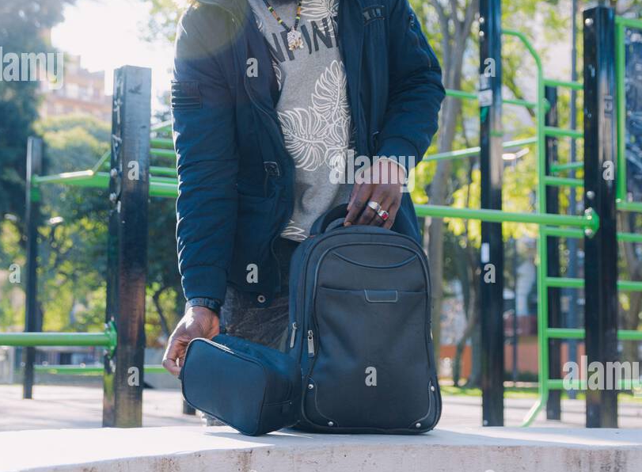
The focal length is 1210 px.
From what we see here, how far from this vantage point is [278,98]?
333cm

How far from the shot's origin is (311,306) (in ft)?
9.70

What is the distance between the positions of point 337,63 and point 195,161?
0.48 m

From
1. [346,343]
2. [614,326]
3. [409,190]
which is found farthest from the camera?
[614,326]

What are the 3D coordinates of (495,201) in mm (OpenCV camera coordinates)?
(1016, -201, 7000)

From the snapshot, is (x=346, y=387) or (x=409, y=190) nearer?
(x=346, y=387)

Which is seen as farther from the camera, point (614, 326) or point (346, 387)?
point (614, 326)

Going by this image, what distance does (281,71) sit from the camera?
131 inches

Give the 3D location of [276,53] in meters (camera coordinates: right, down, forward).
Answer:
(-0.12, -0.50, 3.32)

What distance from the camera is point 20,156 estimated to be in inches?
1087

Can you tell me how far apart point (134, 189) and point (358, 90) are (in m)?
1.95

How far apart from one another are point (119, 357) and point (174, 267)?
15538mm

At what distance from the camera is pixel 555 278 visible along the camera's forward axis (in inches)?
326

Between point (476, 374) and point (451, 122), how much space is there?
6815mm

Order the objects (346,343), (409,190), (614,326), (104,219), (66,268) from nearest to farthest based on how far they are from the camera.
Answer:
(346,343) < (409,190) < (614,326) < (104,219) < (66,268)

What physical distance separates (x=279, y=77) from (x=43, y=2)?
22461mm

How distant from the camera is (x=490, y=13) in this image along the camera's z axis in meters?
7.21

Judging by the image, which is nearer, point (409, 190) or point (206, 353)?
point (206, 353)

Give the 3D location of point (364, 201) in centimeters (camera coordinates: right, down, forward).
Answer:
(11, -9, 314)

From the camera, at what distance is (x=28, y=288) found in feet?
34.5

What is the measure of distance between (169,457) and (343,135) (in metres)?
1.14

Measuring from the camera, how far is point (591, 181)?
6.80 m

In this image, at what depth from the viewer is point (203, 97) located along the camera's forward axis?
3.33 metres
